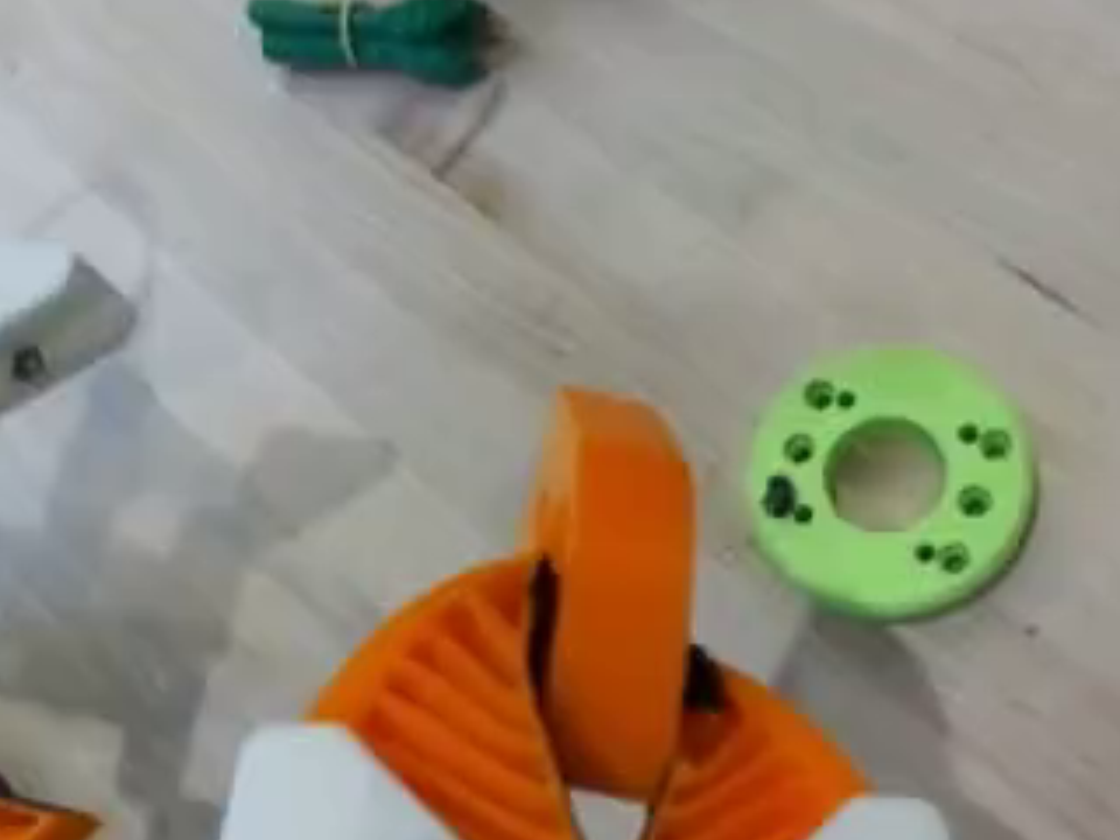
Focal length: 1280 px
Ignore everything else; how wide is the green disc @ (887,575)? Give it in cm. The green disc @ (887,575) is roughly 8.7 cm across.
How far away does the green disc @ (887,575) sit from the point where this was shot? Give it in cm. In this image, the depth of the green disc @ (887,575) is roughly 39.4 cm.
